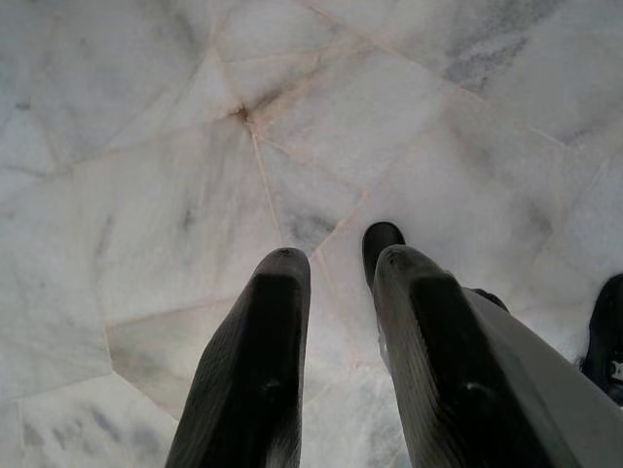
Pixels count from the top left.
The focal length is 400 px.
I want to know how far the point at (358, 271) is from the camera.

656 millimeters.

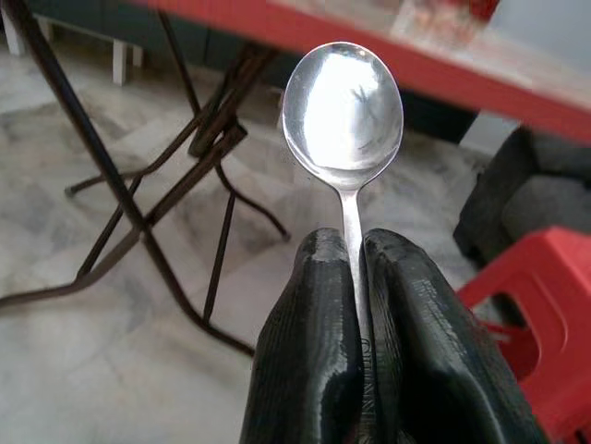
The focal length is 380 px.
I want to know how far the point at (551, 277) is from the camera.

566 millimeters.

